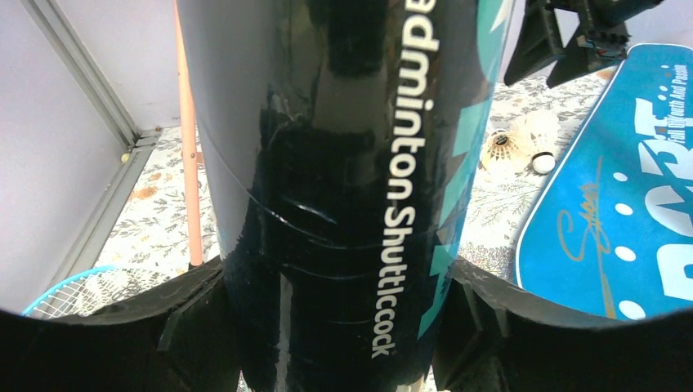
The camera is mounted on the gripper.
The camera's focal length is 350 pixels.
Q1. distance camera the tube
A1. 5.8cm.

